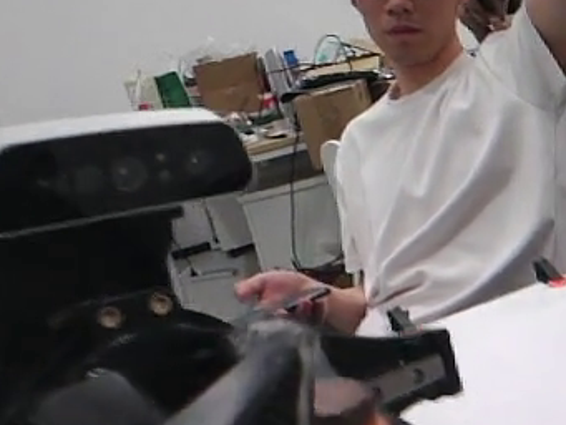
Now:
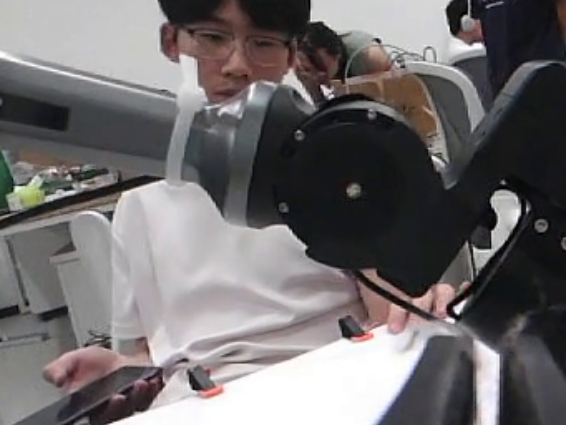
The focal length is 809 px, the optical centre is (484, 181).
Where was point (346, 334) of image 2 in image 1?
[541, 278]
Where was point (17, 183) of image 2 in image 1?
hidden
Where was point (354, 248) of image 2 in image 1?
moved
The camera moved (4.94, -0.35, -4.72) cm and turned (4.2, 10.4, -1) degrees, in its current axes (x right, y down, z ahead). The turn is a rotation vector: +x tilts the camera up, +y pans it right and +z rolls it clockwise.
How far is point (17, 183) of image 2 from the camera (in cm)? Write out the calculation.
In image 1: hidden, so can't triangulate
Estimated depth ≈ 267.6 cm
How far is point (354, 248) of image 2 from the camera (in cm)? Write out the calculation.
In image 1: it moved, so can't triangulate
Estimated depth ≈ 30.2 cm
